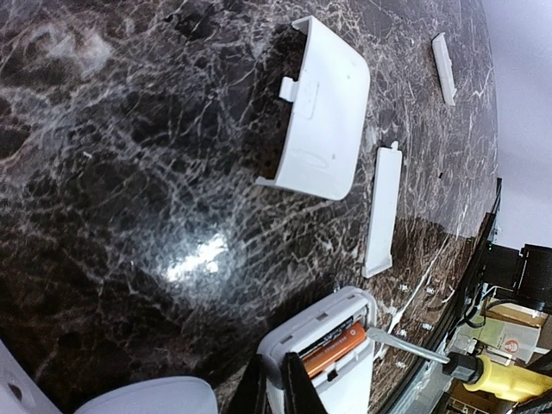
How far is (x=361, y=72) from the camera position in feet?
0.312

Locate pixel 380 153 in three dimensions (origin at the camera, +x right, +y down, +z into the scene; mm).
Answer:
(51, -24, 126)

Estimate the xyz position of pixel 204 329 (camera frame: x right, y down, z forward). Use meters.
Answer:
(-0.020, 0.037, 0.084)

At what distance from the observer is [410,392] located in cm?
27.1

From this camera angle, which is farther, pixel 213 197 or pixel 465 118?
pixel 465 118

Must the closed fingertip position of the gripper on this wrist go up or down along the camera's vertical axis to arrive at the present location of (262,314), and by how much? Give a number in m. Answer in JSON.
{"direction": "up", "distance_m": 0.017}

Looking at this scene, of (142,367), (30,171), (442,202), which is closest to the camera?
(30,171)

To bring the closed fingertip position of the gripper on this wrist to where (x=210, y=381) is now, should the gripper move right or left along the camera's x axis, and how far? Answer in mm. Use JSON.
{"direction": "left", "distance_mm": 22}

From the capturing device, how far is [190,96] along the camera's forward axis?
69mm

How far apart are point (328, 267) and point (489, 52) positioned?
17.39 inches

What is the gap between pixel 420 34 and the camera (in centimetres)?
14.6

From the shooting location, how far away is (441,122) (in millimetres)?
180

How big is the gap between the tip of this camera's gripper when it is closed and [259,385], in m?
0.023

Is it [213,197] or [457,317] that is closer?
[213,197]

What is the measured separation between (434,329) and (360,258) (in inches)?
9.13

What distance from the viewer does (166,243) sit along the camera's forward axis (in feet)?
0.237

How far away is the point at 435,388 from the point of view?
436mm

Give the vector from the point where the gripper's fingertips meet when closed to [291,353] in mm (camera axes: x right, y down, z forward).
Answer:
(5, -7, -5)

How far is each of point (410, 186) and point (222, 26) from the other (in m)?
0.133

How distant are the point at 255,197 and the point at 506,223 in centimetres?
68.3

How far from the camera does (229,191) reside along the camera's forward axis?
0.082 meters

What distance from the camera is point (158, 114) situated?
0.065 m

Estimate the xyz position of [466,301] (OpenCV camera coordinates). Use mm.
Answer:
(277, 131, 338)

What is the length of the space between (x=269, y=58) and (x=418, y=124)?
114 millimetres

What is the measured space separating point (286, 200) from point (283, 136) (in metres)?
0.021

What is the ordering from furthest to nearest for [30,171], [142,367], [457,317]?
[457,317] > [142,367] > [30,171]
